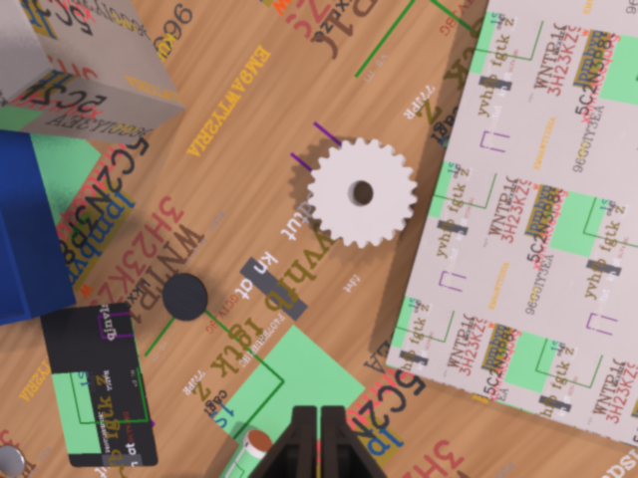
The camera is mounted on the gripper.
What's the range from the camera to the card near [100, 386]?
It's 24.8 cm away.
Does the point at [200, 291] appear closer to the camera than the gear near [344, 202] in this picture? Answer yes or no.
No.
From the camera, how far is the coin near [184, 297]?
Roughly 22.9 cm from the viewpoint.
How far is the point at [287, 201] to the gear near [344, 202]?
Estimated: 3.2 cm.
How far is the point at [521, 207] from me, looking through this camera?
That's 18.1 cm.
